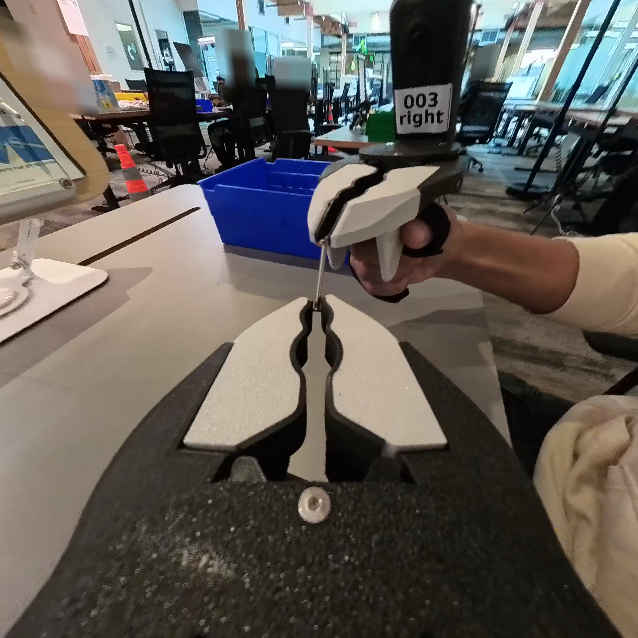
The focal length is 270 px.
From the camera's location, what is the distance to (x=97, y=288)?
0.372 metres

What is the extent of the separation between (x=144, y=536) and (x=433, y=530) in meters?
0.049

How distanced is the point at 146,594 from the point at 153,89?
3.081m

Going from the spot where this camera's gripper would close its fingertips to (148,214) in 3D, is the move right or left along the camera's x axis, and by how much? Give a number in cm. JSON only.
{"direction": "left", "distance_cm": 37.2}

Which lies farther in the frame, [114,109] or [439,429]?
[114,109]

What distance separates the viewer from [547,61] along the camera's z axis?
14.920 ft

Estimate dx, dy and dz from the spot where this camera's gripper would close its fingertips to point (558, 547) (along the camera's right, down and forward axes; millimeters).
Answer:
(43, 50, -96)

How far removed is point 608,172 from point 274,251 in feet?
12.188

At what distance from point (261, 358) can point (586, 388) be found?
1.565 m

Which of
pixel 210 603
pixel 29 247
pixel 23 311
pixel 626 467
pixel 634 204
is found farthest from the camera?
pixel 634 204

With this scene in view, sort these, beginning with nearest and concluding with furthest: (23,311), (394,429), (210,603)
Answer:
(210,603) → (394,429) → (23,311)

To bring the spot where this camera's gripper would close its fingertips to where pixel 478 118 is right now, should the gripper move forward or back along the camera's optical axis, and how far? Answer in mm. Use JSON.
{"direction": "forward", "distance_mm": 3644}

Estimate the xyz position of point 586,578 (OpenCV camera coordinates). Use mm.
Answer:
(242, 234, 242)

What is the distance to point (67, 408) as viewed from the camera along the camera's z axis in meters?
0.233

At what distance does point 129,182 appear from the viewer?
4.969 feet

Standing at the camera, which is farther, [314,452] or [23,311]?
[23,311]

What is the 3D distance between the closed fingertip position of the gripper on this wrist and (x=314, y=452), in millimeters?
130

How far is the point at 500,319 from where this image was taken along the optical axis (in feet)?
4.758

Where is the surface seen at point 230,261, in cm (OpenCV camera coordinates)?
(-14.3, -9.4, 43.3)

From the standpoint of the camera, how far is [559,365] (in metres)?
1.215

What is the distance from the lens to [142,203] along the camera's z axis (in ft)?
2.108

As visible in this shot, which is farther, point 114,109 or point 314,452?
point 114,109

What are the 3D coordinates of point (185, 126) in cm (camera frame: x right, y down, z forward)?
(-125.9, -182.5, 253.3)

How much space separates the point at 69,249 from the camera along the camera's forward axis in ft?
1.502

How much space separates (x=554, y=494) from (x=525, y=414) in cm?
12.0

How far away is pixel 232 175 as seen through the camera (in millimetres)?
478

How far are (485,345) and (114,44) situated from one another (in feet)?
24.795
